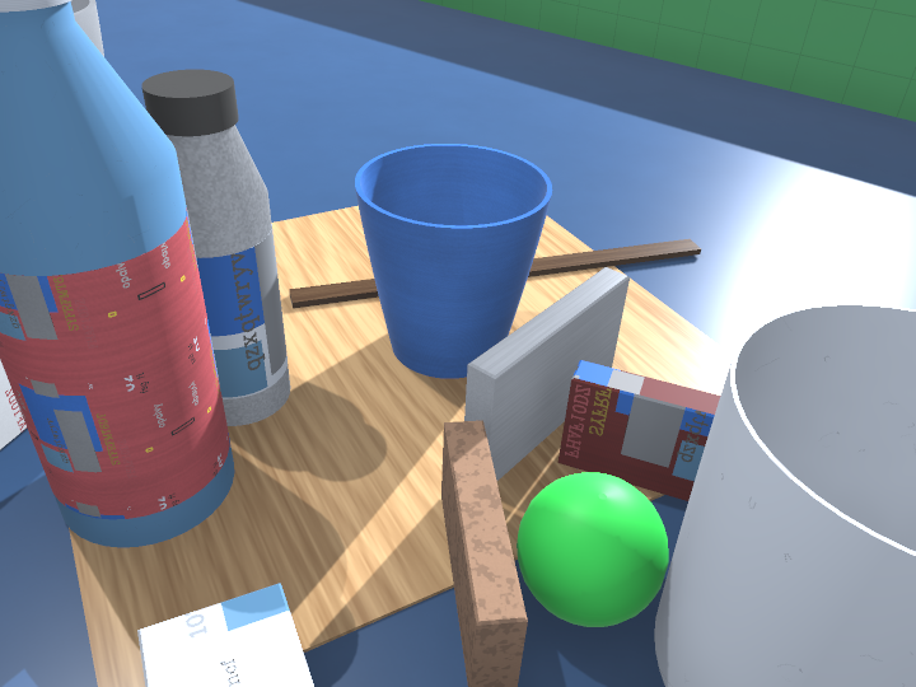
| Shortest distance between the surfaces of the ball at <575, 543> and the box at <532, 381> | 3 cm |
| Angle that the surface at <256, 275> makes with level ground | 90° |
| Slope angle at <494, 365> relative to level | 1° |
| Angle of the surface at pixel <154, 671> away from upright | 90° |
